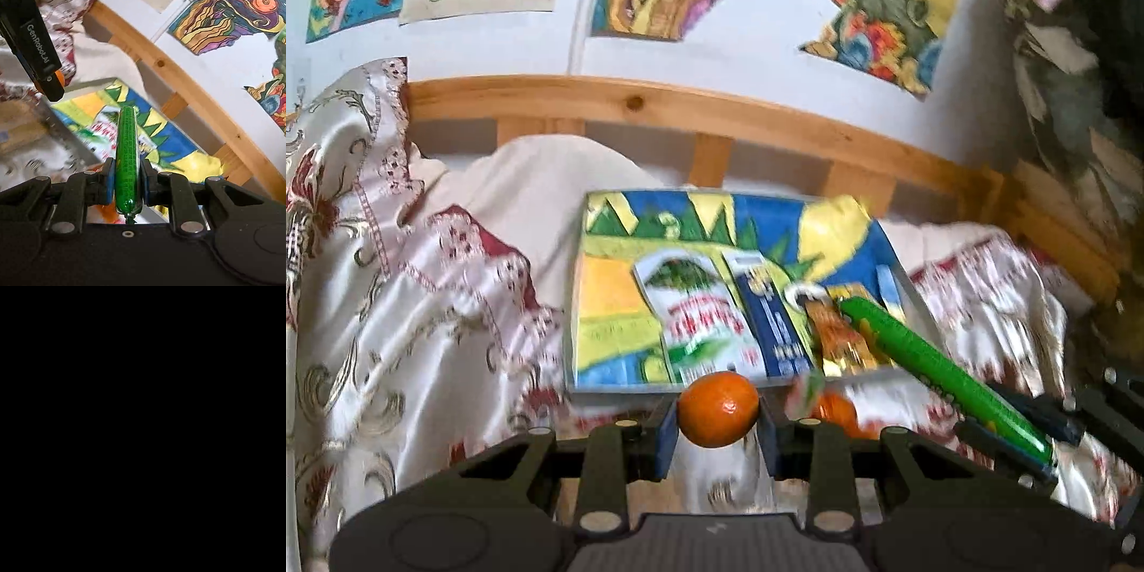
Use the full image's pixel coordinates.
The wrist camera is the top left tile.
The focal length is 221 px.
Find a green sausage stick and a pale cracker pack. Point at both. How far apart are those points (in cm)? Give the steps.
Green sausage stick: pixel (127, 152), depth ≈ 13.8 cm
Pale cracker pack: pixel (13, 128), depth ≈ 27.7 cm
Gap across the image ≈ 15.8 cm
Depth gap = 27.7 - 13.8 = 13.9 cm
Distance = √(gap across the image² + depth gap²) = √(15.8² + 13.9²) = 21.0 cm
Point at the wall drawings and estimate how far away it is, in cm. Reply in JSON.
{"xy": [228, 5], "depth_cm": 56.3}
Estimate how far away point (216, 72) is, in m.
0.593
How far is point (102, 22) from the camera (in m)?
0.667
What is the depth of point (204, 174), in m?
0.464
